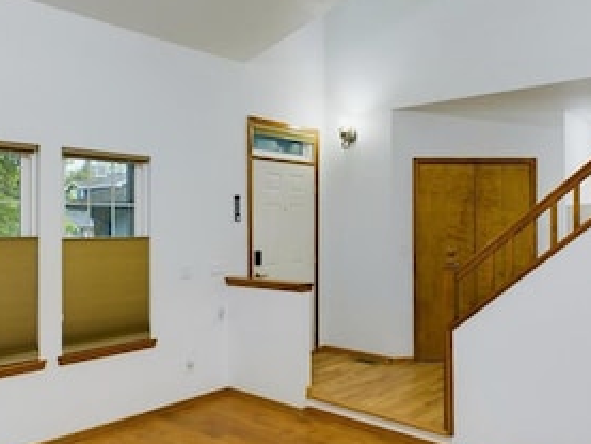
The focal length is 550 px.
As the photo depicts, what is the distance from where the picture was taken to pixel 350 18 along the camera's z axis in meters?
5.68

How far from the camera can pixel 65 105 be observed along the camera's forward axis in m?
3.79

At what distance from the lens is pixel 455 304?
138 inches

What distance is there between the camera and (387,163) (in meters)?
5.42

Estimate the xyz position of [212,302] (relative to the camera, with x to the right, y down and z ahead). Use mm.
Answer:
(-708, 694, 4757)

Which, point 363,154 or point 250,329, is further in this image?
point 363,154

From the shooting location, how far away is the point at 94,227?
13.4 ft

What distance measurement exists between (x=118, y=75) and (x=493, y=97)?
121 inches

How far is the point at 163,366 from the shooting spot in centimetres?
438

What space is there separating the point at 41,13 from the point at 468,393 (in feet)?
12.2

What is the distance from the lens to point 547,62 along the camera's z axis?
4290mm

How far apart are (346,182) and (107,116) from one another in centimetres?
260

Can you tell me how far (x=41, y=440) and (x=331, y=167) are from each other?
11.9 ft

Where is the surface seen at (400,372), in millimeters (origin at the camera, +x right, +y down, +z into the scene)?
(969, 1388, 5011)

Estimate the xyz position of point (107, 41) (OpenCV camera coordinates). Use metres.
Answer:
(-1.34, -1.29, 4.03)

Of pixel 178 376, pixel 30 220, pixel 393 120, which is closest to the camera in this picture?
pixel 30 220

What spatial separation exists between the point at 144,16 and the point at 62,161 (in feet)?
3.89

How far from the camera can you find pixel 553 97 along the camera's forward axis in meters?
4.68

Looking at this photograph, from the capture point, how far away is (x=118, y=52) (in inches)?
161

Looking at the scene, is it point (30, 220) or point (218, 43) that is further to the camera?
point (218, 43)

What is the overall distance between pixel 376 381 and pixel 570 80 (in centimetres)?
290

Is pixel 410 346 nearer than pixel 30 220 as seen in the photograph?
No

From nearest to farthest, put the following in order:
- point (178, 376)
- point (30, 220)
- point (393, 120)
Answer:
point (30, 220) → point (178, 376) → point (393, 120)
